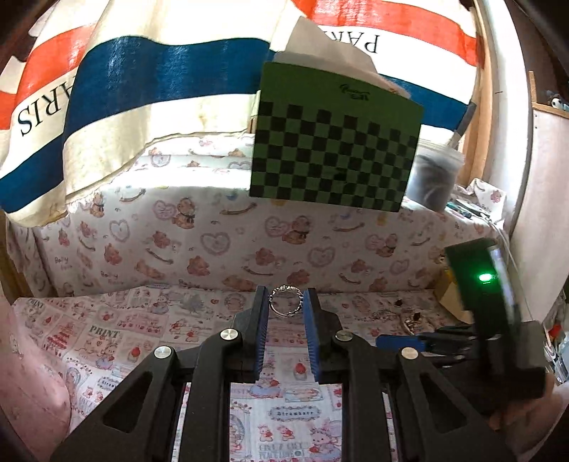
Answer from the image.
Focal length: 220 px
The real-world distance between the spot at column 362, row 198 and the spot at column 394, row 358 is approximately one hundred eighty-two millimetres.
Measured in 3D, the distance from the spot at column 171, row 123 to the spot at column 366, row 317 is three hundred thirty millimetres.
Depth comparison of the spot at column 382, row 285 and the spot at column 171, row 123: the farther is the spot at column 382, row 285.
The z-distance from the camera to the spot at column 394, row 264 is two hundred ninety-six millimetres.
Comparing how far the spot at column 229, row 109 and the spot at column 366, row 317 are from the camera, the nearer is the spot at column 229, row 109.
